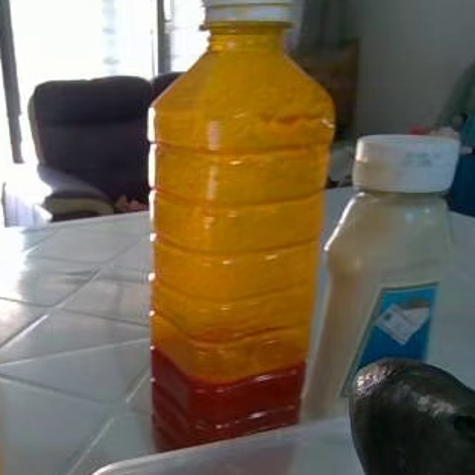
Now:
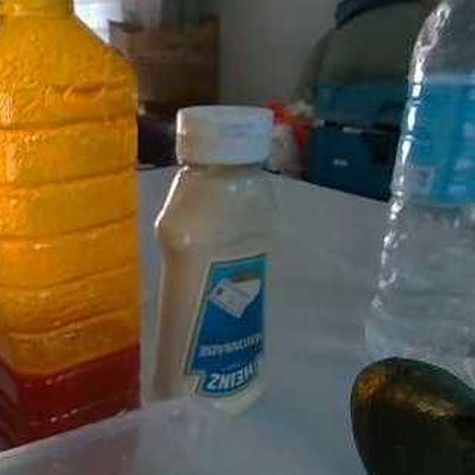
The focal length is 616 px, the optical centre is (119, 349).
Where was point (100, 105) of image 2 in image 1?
[300, 133]
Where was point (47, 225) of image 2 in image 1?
[237, 243]
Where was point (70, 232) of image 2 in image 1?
[256, 251]
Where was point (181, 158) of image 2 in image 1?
[358, 185]
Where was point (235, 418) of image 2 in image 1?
hidden
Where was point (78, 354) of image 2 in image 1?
[249, 366]
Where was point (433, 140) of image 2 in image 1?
out of view
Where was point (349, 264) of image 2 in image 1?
out of view
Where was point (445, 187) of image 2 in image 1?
out of view
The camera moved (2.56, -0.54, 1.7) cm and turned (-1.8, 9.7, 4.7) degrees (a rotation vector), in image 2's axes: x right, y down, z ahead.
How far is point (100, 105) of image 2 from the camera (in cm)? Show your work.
Match in image 1: (300, 133)
Lens distortion: small
Corrected for the turn = (300, 133) rotated by (1.8, -9.7, -4.7) degrees = (174, 109)
Parallax in x = 174 - 100 = 74 px
Pixels from centre = 174 - 119 = 55 px
Depth = (focal length × move right - pixels from centre × move ahead) / parallax = (616 × 2.56 - 55 × 1.7) / 74 = (1576.96 - 93.5) / 74 = 1483.46 / 74 = 20.0 cm
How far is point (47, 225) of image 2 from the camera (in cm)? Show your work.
Match in image 1: (237, 243)
Lens distortion: small
Corrected for the turn = (237, 243) rotated by (1.8, -9.7, -4.7) degrees = (122, 220)
Parallax in x = 122 - 47 = 75 px
Pixels from centre = 122 - 119 = 3 px
Depth = (focal length × move right - pixels from centre × move ahead) / parallax = (616 × 2.56 - 3 × 1.7) / 75 = (1576.96 - 5.1) / 75 = 1571.86 / 75 = 21.0 cm
